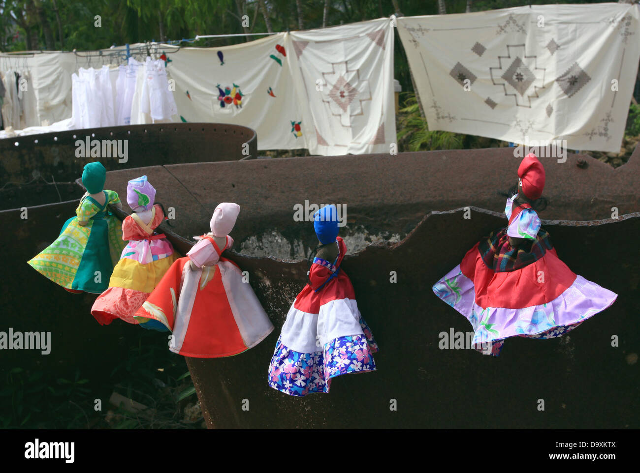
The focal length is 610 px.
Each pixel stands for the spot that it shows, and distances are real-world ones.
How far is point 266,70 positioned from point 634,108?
4.21 meters

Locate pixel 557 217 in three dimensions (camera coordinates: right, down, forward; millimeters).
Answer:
(1305, -107, 3363)

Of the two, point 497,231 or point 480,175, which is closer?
point 497,231

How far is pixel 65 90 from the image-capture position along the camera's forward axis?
951cm

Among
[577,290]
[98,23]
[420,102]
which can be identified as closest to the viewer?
[577,290]

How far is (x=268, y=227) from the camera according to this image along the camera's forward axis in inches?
137

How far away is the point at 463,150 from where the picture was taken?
12.2ft

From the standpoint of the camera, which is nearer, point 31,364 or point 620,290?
point 620,290

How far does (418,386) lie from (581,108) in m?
3.88

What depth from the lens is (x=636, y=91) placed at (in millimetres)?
7418

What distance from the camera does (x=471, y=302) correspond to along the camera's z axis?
1.85 meters

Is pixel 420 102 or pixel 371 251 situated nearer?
pixel 371 251

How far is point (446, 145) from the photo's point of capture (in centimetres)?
693

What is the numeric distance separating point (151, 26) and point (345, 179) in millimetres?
10125

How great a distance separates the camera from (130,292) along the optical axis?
2.19 m

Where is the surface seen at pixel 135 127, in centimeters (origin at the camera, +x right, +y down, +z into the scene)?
(-143, -85, 474)

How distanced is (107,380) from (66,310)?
0.50 meters

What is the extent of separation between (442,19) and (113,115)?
4.44 meters

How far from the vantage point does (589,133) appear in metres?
5.05

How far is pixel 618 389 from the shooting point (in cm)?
193

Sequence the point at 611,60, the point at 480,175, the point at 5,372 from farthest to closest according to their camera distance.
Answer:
the point at 611,60 → the point at 480,175 → the point at 5,372

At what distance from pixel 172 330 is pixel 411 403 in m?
0.83

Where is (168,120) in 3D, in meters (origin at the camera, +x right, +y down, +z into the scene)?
(-1.85, -1.42, 7.45)
